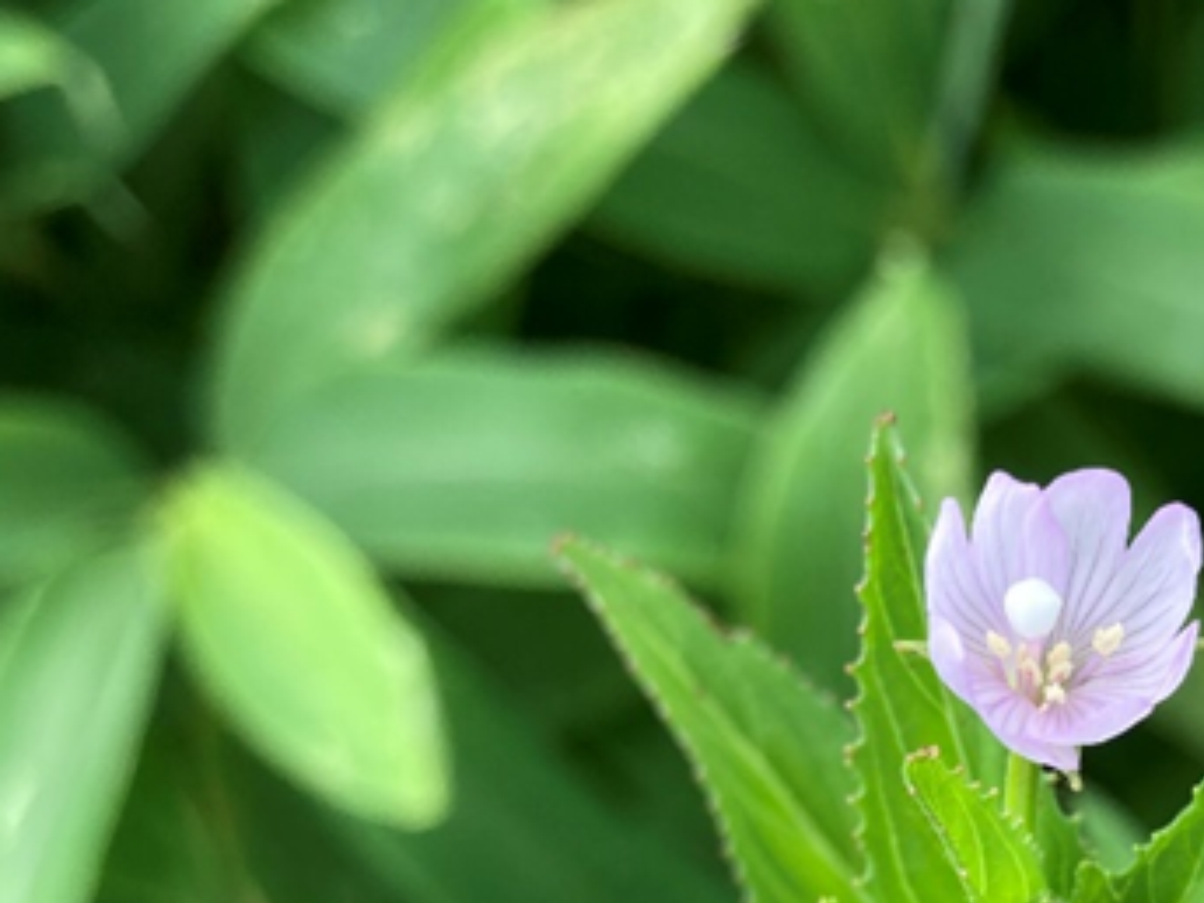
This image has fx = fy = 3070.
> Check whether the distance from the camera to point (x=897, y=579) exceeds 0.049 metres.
Yep.
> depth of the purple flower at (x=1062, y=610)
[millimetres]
118 millimetres.
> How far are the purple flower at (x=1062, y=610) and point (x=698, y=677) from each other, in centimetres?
1.7 centimetres.
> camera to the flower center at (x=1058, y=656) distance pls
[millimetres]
117 millimetres.
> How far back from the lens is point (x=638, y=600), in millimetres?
125 millimetres.
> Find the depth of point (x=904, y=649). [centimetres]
11.8 centimetres.
